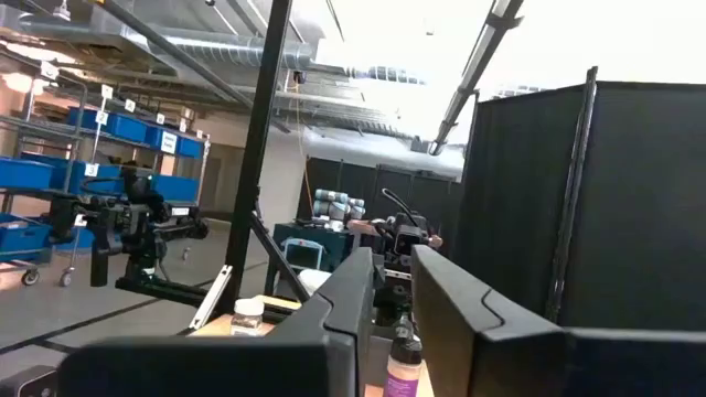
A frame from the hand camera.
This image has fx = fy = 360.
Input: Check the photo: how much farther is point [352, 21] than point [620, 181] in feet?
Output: Around 8 feet
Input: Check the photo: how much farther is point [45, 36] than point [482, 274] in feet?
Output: Around 8 feet
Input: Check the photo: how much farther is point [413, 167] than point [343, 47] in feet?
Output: Around 5 feet
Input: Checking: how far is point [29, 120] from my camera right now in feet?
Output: Around 10 feet
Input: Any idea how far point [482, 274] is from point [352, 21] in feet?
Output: Around 10 feet
